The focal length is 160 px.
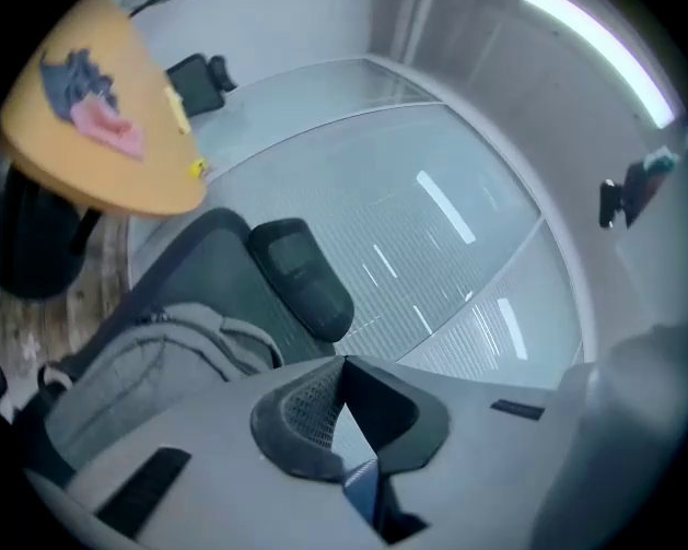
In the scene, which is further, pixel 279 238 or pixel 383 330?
pixel 383 330

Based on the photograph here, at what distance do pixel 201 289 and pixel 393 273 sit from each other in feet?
1.802

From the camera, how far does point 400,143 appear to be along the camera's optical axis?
2.174ft

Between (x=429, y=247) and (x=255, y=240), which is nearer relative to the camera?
(x=255, y=240)

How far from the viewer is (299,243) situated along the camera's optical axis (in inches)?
15.32

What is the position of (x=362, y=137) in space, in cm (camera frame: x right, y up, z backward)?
(9.0, 66.6, -65.7)

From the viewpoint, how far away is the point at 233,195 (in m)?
0.589

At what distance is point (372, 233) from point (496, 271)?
23.03 inches

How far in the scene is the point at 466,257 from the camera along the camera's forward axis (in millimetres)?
590

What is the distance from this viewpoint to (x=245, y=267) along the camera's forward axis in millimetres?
332

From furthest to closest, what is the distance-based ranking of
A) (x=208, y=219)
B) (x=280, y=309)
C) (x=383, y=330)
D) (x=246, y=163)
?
(x=246, y=163), (x=383, y=330), (x=280, y=309), (x=208, y=219)

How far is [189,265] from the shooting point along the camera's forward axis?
0.257 m

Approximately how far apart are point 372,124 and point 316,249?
2.591 feet

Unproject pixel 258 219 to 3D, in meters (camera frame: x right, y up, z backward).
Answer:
(-0.330, 0.216, -0.579)

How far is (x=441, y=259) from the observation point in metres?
0.585

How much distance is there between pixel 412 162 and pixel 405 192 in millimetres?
199

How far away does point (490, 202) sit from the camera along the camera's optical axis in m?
0.640

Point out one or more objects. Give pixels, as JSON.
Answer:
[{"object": "bag", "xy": [156, 349]}]
